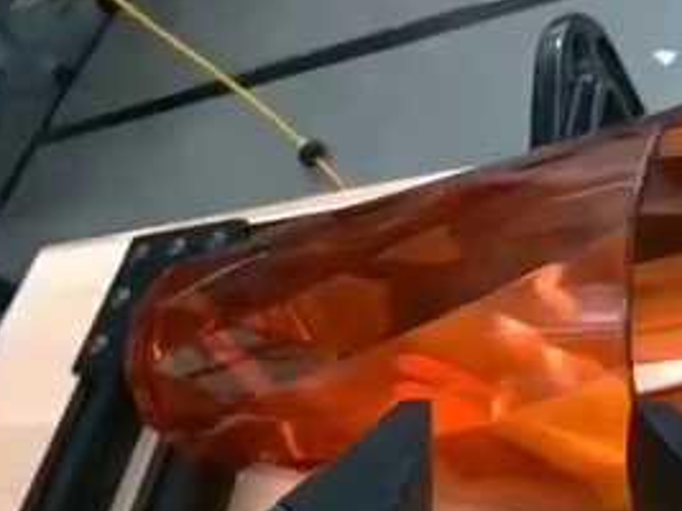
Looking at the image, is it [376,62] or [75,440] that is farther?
[376,62]

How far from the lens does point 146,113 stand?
2620 mm

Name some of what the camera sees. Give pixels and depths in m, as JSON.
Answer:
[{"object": "red-orange cup", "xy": [461, 328], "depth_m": 0.148}]

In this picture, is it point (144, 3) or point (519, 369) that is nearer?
point (519, 369)

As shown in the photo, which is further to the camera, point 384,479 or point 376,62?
point 376,62

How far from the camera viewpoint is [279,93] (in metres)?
2.240

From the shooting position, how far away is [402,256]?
0.163m

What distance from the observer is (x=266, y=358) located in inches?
7.54

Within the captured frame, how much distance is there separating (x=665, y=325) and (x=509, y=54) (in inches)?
65.70

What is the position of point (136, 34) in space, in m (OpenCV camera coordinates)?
(-0.689, -0.760, 3.030)

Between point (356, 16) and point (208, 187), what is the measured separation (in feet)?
1.956

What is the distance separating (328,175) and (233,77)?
686 millimetres

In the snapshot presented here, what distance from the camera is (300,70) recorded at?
2241 millimetres

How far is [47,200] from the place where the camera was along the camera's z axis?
8.768 feet

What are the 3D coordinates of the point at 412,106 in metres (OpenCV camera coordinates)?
(0.165, -0.332, 1.864)

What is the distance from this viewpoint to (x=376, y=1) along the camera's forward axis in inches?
87.59

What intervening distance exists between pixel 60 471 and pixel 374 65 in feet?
6.052

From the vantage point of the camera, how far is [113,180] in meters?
2.483
